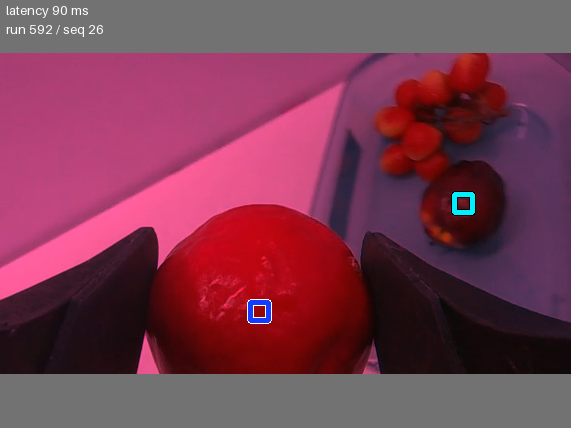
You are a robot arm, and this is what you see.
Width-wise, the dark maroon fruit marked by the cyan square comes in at 80 mm.
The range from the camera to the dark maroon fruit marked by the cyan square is 383 mm.
